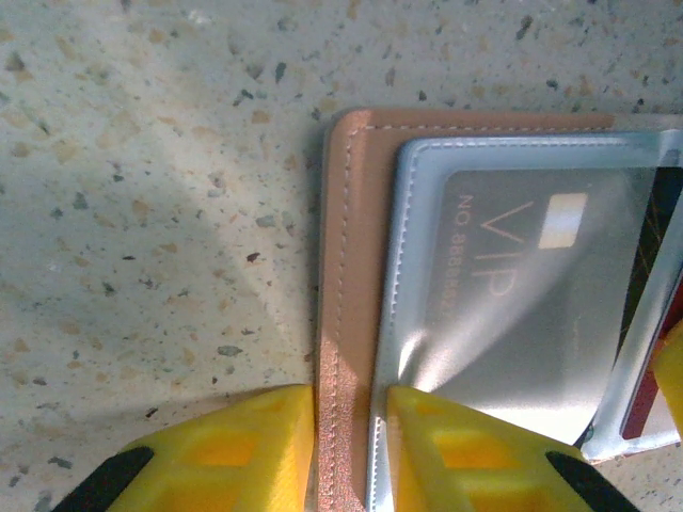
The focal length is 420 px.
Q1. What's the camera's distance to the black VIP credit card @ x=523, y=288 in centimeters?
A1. That's 8.5 cm.

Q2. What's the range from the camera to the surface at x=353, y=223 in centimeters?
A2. I'd say 7.3 cm.

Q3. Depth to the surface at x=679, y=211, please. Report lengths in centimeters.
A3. The depth is 9.1 cm.

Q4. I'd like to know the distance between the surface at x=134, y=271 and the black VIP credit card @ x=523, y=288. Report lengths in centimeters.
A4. Looks like 7.4 cm.

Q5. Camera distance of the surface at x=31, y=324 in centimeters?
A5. About 6.9 cm from the camera.

